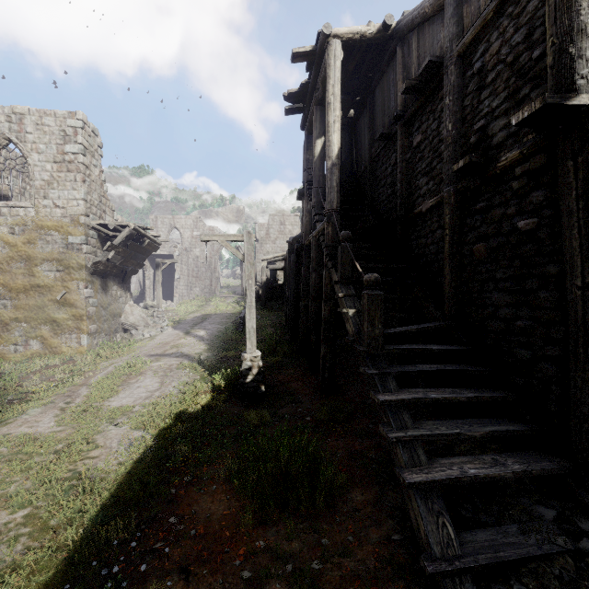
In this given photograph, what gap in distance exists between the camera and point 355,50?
9445 millimetres

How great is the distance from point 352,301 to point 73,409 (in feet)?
24.5

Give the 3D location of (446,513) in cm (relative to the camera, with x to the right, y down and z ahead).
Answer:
(174, 251, 337)

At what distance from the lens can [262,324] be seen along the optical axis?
20.1m

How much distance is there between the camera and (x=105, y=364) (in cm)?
1180

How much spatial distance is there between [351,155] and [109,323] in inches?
601

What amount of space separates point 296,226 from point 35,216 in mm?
29386

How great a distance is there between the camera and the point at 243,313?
2081 centimetres

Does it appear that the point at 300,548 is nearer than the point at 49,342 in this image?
Yes

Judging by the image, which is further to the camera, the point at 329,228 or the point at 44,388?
the point at 44,388

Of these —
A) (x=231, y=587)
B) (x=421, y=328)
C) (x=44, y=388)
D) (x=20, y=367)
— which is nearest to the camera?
(x=231, y=587)

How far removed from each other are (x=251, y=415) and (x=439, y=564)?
15.7ft

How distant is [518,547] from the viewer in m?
3.12

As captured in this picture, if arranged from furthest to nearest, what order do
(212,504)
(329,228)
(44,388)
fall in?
(44,388)
(329,228)
(212,504)

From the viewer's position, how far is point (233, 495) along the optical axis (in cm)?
453

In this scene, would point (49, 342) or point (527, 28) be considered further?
point (49, 342)

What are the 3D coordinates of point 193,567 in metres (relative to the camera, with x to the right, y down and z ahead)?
(-1.15, 3.13, 3.37)

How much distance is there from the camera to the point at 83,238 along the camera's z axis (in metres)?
13.7

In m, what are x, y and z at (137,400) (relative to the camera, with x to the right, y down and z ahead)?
(-4.27, 2.89, 8.02)

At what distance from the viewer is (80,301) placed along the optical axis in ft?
44.9

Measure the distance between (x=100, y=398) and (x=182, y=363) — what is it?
2990 millimetres

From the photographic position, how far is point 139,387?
904 centimetres

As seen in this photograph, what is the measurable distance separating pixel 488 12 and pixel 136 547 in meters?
9.90
